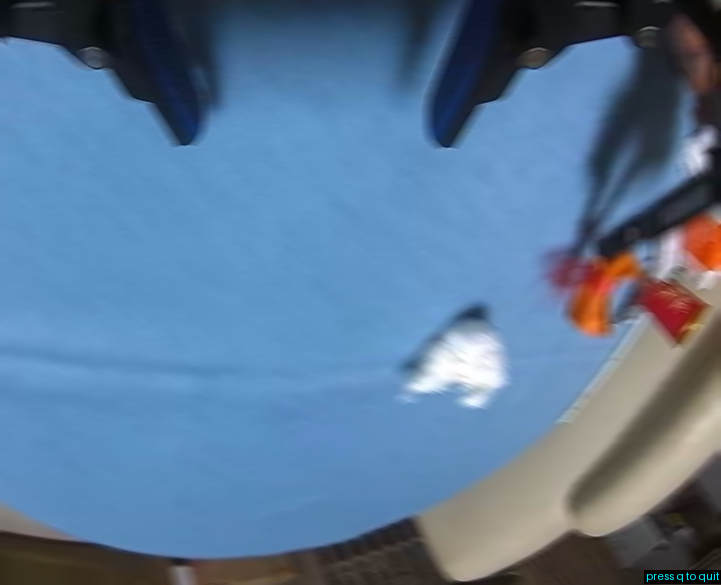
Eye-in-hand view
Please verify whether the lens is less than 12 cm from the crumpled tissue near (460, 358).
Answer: Nope
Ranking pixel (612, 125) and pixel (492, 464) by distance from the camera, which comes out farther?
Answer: Pixel (492, 464)
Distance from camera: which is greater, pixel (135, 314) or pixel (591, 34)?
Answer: Pixel (135, 314)
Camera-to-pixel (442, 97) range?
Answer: Approx. 10.2 cm
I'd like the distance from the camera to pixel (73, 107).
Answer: Approx. 10.9 cm
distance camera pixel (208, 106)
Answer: Approx. 13.3 cm
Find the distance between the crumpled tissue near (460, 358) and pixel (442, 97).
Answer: Approx. 19.8 cm
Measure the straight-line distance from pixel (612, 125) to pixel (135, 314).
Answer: Approx. 31.3 cm
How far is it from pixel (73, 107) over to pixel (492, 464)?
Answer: Approx. 69.3 cm
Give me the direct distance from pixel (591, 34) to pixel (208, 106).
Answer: Approx. 12.6 cm
